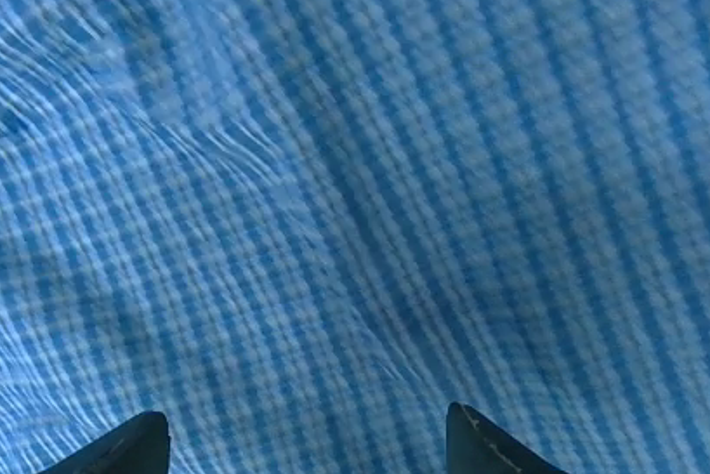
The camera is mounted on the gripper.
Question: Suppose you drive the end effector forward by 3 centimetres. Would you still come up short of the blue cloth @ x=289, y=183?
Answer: yes

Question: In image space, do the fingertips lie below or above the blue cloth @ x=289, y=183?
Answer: below

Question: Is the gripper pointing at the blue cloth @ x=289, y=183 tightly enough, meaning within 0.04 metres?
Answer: yes

